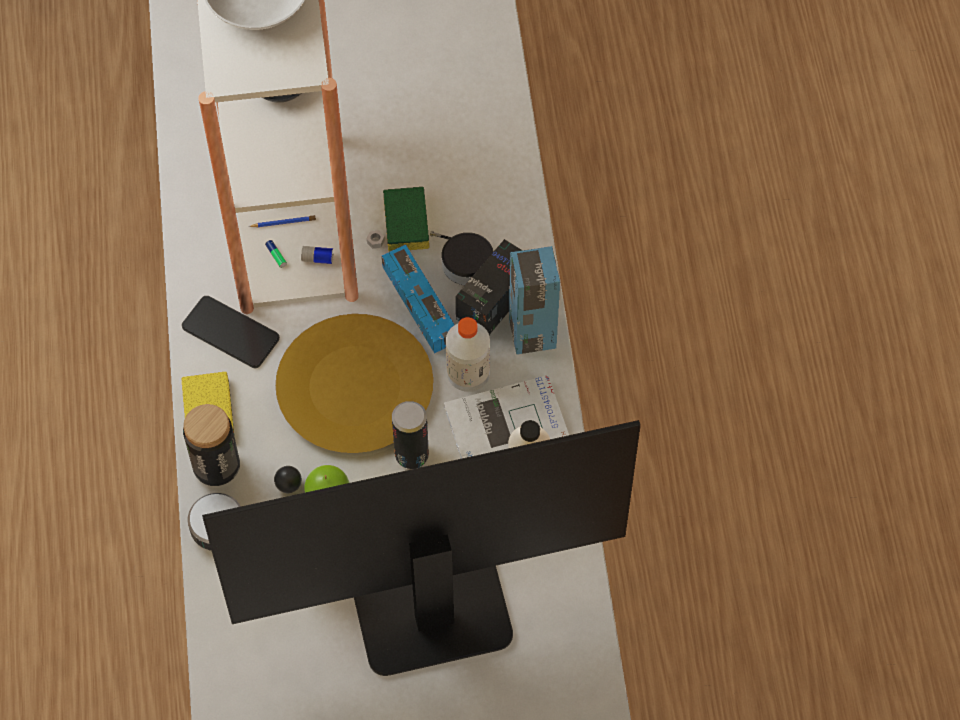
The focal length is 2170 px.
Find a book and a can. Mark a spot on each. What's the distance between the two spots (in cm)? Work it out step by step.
Book: at (503, 415), depth ≈ 340.4 cm
Can: at (410, 434), depth ≈ 326.7 cm
Gap in the image plane ≈ 14.4 cm
Depth gap = 340.4 − 326.7 = 13.7 cm
Straight-line distance = √(gap in the image plane² + depth gap²) = √(14.4² + 13.7²) = 19.9 cm
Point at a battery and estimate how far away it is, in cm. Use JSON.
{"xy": [276, 253], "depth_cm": 353.2}
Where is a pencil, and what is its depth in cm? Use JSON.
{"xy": [284, 221], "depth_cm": 356.9}
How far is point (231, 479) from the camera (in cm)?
335.9
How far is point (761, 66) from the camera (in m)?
4.539
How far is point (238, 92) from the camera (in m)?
3.009
